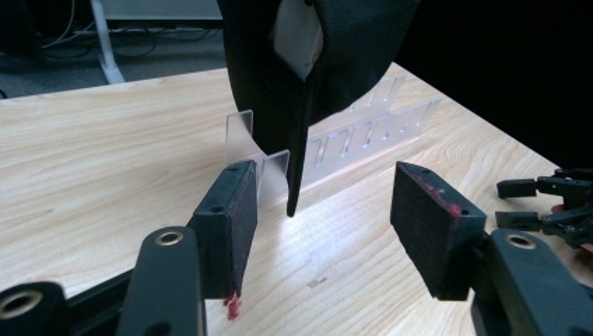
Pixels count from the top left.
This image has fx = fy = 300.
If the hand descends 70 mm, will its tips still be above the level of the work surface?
Yes.
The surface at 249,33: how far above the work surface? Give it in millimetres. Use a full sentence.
Relative to the work surface, the height of the surface at 249,33 is 139 mm.
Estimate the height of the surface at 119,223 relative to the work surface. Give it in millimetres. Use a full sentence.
Measured up from the work surface, the surface at 119,223 is at 0 mm.
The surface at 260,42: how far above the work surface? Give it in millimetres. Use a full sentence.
Measured up from the work surface, the surface at 260,42 is at 134 mm.
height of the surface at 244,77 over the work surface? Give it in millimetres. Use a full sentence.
Relative to the work surface, the height of the surface at 244,77 is 99 mm.
